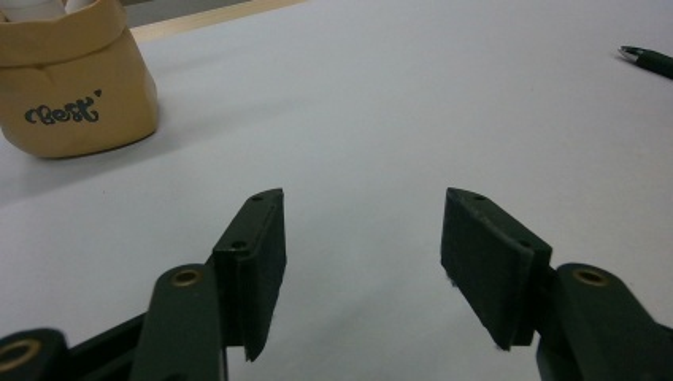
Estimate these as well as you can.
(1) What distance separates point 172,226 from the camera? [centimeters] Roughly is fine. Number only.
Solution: 17
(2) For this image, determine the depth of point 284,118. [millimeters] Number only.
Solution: 229
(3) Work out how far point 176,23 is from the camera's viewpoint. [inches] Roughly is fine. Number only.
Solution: 15
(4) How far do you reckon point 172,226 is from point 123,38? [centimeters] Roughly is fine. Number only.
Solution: 10
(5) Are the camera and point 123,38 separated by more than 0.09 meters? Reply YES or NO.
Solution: YES.
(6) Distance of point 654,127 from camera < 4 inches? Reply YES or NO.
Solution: NO.
